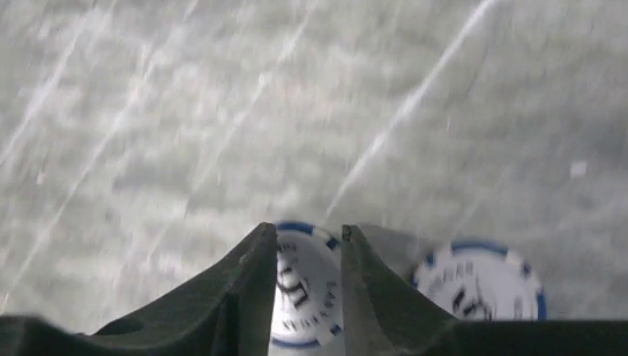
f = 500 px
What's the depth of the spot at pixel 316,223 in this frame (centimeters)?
15.6
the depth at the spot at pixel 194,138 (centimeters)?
16.2
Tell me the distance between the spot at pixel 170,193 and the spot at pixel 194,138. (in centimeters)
2.0
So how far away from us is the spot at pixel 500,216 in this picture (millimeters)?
144
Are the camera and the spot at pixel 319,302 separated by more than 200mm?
no
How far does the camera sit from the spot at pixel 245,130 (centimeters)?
15.9
